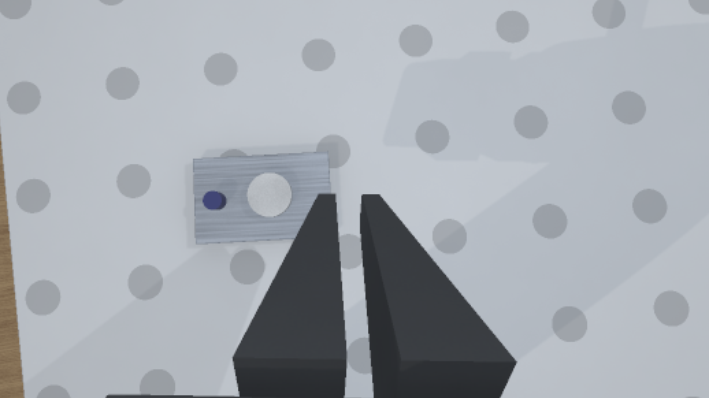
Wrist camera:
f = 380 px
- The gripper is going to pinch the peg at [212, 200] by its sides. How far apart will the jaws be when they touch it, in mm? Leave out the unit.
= 10
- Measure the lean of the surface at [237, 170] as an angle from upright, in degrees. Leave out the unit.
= 90
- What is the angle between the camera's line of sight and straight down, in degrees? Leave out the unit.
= 6
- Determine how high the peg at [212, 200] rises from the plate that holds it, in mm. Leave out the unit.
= 11
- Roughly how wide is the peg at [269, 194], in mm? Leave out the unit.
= 24
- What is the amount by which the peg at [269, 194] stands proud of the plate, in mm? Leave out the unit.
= 7
